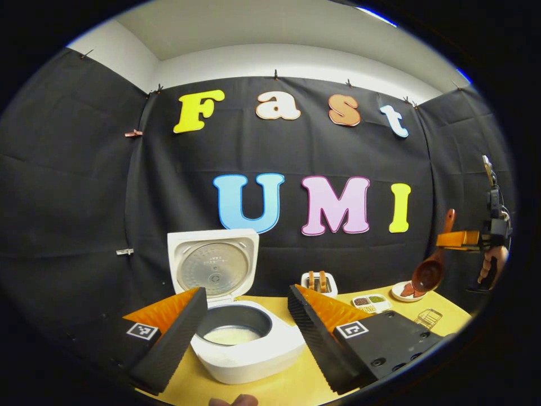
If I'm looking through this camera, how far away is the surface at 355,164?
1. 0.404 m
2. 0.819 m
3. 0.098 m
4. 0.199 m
2.

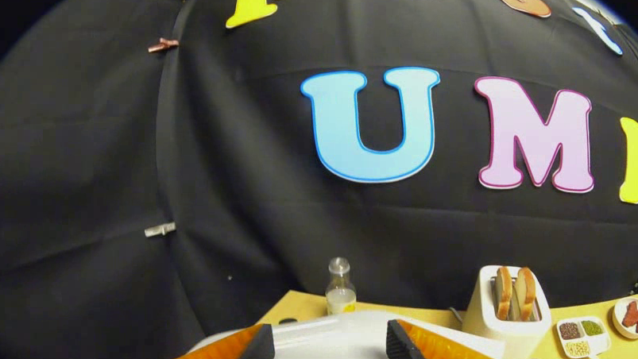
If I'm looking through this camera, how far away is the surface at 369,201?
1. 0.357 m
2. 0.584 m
2.

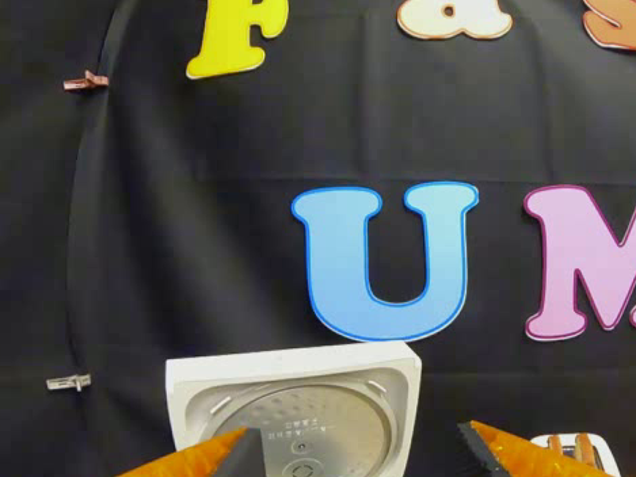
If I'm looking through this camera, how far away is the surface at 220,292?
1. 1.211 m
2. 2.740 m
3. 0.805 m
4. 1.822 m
3.

